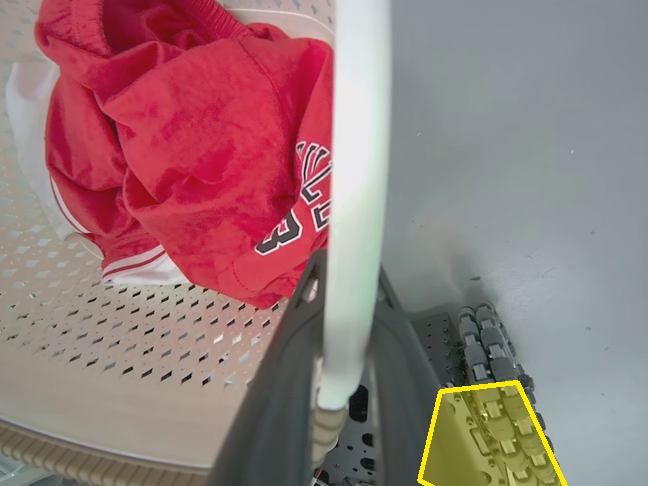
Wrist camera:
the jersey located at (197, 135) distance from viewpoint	0.177 meters
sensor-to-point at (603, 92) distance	0.338 meters
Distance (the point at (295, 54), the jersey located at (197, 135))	0.071 meters
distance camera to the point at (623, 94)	0.332 meters
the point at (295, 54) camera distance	0.185 meters
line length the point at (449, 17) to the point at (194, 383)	0.430 meters
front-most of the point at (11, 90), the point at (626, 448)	the point at (11, 90)
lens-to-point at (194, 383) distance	0.188 meters
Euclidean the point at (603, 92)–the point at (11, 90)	0.542 meters
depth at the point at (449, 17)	0.361 meters
